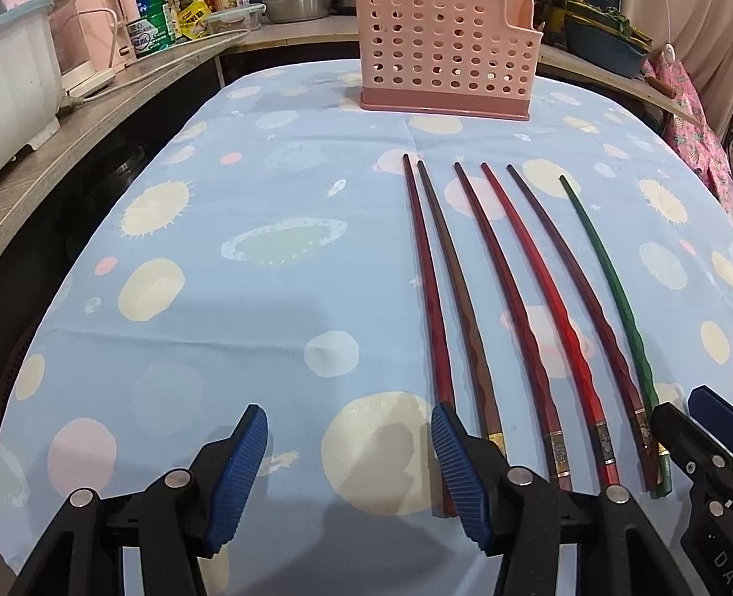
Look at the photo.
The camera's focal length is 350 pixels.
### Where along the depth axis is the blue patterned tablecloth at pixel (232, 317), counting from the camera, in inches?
Maybe 6.6 in.

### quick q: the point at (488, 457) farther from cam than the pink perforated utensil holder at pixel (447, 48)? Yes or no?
No.

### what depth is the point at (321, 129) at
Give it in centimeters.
The camera is 29.4 cm from the point at (321, 129).

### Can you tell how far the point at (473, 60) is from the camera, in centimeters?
27.7 cm or so.

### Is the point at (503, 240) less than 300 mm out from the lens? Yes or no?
Yes.

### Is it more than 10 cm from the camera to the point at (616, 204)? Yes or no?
Yes.

